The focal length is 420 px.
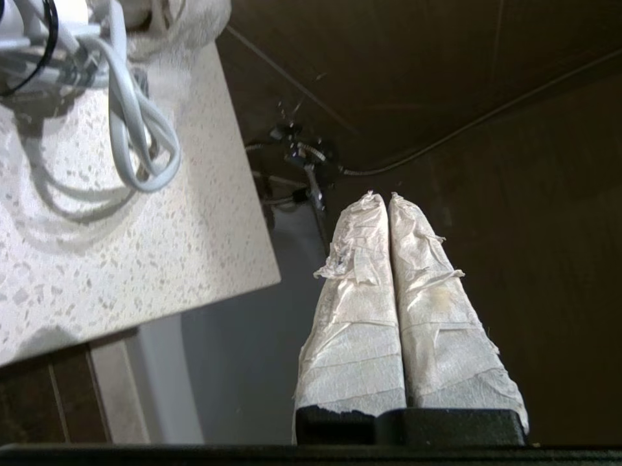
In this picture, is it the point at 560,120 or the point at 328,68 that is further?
the point at 560,120

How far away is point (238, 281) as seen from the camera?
32.9cm

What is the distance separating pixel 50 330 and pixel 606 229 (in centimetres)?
121.1

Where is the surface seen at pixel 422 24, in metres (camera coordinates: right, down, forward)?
(0.146, -0.274, 0.538)

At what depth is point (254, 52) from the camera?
1.678 feet

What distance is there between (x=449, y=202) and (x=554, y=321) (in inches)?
16.89

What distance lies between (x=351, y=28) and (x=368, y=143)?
50.6cm

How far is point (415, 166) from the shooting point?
1.196 metres

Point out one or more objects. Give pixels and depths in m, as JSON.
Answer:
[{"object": "speckled worktop", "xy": [62, 259], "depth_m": 0.203}]

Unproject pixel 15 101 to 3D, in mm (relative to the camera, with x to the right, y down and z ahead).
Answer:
(-135, -61, 205)

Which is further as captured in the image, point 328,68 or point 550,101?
point 550,101

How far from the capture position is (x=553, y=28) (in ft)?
2.091

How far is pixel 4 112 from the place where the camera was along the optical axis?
0.653ft

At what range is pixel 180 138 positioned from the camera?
0.315 meters

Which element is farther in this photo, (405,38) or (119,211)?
(405,38)

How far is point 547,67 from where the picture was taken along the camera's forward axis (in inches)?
31.73

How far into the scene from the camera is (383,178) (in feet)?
4.040

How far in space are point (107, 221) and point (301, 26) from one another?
351mm
